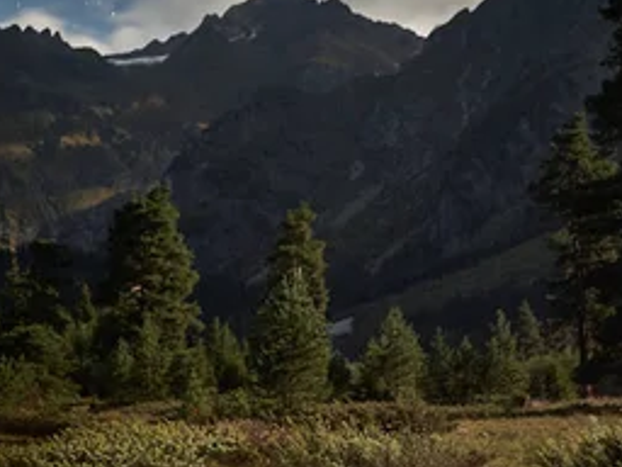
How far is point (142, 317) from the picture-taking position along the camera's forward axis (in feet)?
162

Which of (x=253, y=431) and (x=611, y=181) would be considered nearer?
(x=253, y=431)

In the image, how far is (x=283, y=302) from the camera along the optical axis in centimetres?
4075

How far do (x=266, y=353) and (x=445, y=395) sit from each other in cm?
1322

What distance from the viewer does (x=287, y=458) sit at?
15.0 metres

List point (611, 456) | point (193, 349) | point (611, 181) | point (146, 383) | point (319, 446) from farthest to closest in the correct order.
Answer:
1. point (193, 349)
2. point (146, 383)
3. point (611, 181)
4. point (319, 446)
5. point (611, 456)

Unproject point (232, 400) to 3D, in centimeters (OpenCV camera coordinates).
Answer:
(-292, 611, 3372)

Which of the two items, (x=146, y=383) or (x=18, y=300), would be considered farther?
(x=18, y=300)

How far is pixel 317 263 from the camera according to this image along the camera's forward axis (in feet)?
186

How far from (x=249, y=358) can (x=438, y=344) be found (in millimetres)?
11755

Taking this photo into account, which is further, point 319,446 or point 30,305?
point 30,305

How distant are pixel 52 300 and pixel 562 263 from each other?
2767cm

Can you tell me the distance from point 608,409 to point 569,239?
22.1m

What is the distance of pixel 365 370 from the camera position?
4802 centimetres

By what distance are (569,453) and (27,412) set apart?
22.1 meters

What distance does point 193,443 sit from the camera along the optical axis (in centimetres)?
1704

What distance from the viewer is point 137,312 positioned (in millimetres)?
49207

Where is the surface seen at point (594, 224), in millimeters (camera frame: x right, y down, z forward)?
(9502, -296, 30967)

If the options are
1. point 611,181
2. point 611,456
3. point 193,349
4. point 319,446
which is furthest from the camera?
point 193,349

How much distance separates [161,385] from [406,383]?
12621 mm

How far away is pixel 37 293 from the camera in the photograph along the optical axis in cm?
5033

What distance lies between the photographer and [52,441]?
16703 mm

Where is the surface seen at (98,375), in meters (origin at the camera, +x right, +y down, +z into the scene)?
(-10.28, 6.85, 44.06)
